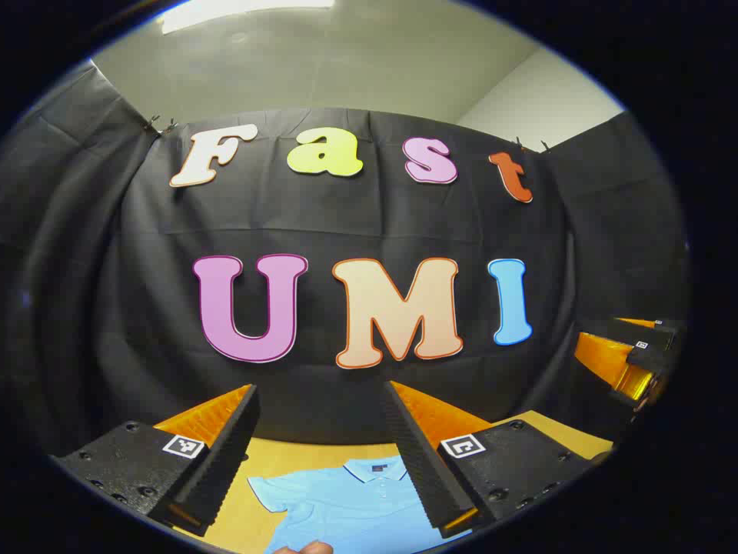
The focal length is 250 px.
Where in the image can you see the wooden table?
(248,467)

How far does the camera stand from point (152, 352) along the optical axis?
1.447ft

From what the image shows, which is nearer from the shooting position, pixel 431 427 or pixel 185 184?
pixel 431 427

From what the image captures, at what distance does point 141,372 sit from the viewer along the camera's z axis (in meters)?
0.421

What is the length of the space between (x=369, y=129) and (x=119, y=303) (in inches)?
41.55

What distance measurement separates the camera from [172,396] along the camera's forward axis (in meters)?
0.442

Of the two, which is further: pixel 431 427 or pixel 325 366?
pixel 325 366

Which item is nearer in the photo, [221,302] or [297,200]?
[221,302]

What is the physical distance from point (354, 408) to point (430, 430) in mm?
538

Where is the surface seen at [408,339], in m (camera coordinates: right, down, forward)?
(0.098, 0.168, 0.565)

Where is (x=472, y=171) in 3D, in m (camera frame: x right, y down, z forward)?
(0.379, -0.411, 0.735)

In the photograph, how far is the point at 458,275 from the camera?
611 millimetres

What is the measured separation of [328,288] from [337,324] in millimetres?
95

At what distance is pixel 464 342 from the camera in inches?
22.77

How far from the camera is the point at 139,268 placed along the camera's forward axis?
45.9 centimetres

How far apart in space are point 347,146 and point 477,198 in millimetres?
454

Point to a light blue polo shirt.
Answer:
(344,504)

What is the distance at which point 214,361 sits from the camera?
47.9 centimetres

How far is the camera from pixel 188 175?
22.31 inches
